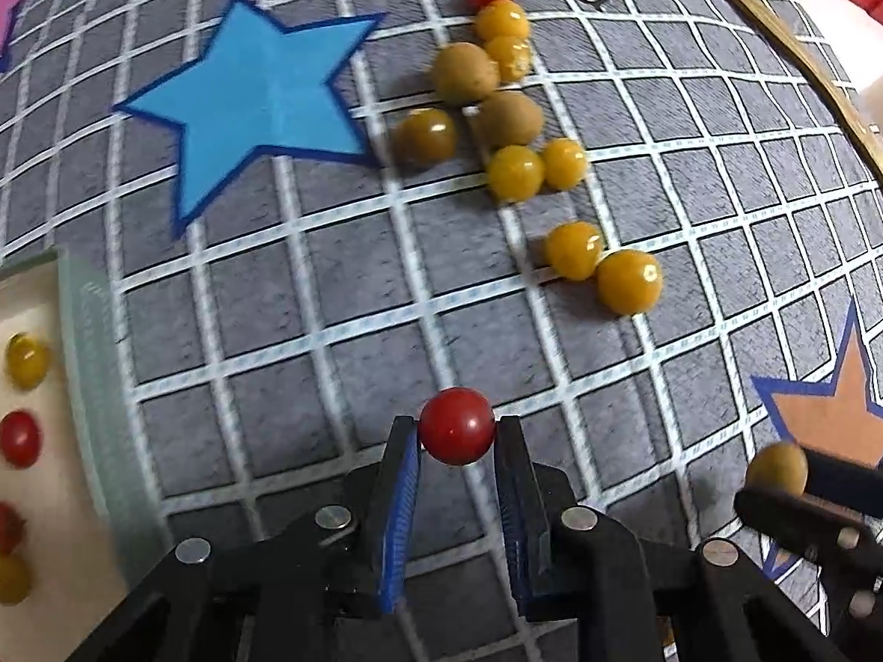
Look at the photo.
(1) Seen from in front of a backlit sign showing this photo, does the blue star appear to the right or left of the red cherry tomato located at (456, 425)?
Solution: left
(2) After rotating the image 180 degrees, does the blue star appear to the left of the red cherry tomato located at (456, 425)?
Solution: no
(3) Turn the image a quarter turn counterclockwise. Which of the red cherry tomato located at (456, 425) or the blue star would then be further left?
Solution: the blue star
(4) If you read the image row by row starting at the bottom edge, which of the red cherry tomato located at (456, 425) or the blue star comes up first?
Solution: the red cherry tomato
